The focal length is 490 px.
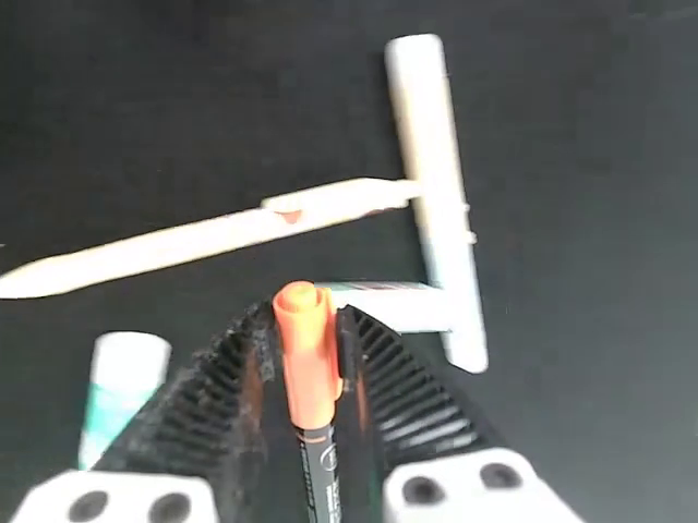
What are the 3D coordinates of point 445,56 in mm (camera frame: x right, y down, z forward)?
(39, -76, 187)

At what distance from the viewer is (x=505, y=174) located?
0.211 metres

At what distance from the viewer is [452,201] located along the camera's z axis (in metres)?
0.197

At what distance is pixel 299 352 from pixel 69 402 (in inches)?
3.82

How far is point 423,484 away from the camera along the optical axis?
8.0 centimetres

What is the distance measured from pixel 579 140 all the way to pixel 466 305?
90 millimetres

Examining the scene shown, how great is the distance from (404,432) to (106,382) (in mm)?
118

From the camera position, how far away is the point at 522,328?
0.782ft

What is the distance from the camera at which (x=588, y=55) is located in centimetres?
21.1

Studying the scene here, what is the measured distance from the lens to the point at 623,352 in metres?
0.270

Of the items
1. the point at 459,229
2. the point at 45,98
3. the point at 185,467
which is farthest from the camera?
the point at 459,229

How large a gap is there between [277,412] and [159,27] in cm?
14.3

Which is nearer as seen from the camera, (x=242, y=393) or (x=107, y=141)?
(x=242, y=393)

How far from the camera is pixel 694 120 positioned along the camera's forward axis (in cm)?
24.5

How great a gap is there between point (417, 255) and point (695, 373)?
0.718 ft

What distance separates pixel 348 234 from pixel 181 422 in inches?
4.36

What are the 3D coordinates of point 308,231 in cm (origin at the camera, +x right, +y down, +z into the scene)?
(-1.3, -0.9, 18.6)

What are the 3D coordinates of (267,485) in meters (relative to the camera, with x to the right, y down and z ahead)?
(-0.031, 0.095, 0.206)

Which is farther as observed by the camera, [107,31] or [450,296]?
[450,296]

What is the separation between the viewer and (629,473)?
0.990 ft

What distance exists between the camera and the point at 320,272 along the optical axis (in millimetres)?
193

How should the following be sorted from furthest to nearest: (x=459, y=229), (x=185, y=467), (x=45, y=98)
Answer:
(x=459, y=229) > (x=45, y=98) > (x=185, y=467)

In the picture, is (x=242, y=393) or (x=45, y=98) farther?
(x=45, y=98)
